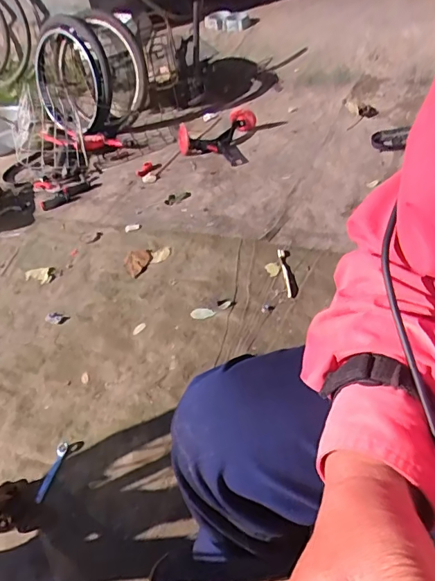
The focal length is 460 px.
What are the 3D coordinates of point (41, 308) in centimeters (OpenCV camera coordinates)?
(-48.6, 4.9, 127.3)

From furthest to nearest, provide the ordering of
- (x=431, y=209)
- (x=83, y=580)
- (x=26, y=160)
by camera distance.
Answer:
(x=26, y=160), (x=83, y=580), (x=431, y=209)

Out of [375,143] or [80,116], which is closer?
[375,143]

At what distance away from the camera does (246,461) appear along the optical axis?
361 millimetres

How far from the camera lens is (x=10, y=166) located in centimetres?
191.2

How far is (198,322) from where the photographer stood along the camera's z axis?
1.12 m

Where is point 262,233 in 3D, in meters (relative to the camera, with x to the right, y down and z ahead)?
(0.127, -0.162, 1.306)

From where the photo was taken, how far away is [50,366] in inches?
45.62

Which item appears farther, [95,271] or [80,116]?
[80,116]

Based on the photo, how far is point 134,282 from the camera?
1281 mm

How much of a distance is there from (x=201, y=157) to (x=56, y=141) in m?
0.68

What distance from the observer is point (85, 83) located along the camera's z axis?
183.4cm

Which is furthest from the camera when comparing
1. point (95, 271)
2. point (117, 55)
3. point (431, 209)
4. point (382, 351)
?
point (117, 55)

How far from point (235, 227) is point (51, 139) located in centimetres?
103.8

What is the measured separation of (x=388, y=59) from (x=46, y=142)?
1.36 meters

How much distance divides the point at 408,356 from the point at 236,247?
3.327 feet

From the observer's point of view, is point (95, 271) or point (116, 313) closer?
point (116, 313)

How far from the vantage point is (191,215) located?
56.52 inches

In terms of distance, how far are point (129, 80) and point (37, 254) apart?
725 millimetres

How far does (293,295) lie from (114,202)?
81.6 centimetres

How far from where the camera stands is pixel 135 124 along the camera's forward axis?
1795mm

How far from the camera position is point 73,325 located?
3.957 feet

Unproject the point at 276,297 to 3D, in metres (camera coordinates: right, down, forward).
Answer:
(0.145, 0.016, 1.139)
